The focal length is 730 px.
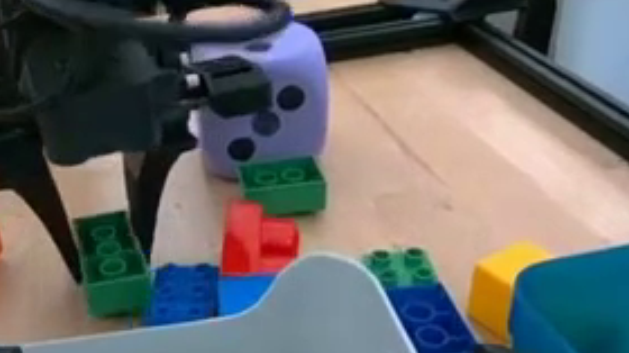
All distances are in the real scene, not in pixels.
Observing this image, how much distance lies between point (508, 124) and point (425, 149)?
0.228 ft

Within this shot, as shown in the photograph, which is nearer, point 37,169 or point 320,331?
point 320,331

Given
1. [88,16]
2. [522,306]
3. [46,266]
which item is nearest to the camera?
[88,16]

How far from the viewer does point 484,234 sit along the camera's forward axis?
0.423 m

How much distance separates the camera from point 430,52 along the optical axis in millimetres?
659

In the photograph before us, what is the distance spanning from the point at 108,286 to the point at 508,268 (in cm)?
18.5

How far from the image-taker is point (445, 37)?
66.8cm

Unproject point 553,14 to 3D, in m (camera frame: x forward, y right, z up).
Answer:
(0.691, 0.199, 0.136)

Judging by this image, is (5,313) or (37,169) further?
(5,313)

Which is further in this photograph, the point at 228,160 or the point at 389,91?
the point at 389,91

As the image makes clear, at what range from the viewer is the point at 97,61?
0.278m

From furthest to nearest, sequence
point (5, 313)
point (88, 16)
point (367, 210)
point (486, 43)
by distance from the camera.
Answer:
point (486, 43)
point (367, 210)
point (5, 313)
point (88, 16)

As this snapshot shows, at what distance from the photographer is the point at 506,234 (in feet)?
1.391

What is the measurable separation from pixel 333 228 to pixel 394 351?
193mm

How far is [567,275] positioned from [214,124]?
23.1 centimetres

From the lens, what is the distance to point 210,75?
35.4 cm

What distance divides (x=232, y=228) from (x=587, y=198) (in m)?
0.217

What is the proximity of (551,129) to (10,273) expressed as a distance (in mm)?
368

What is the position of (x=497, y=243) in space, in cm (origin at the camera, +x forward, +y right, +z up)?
(41.5, 9.6, -3.8)

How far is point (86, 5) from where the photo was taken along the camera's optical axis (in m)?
0.249

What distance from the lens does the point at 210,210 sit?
44.0 cm

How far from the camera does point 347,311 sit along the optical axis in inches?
10.39

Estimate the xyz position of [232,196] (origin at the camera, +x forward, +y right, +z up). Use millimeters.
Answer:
(455, -52, -13)
